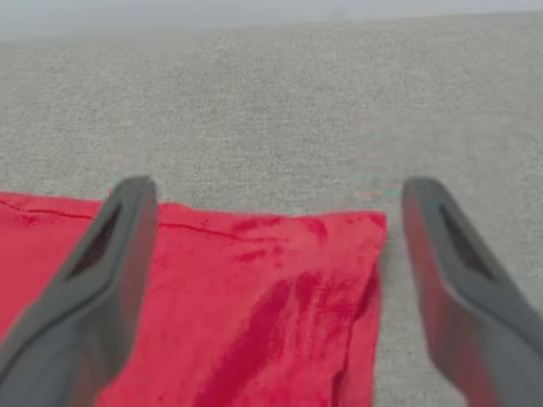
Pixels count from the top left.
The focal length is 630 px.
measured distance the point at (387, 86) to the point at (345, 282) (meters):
0.166
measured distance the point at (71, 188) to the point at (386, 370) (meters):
0.188
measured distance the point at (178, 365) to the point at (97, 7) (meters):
0.531
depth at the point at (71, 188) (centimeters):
33.1
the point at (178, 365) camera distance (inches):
9.6
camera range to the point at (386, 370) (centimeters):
24.1
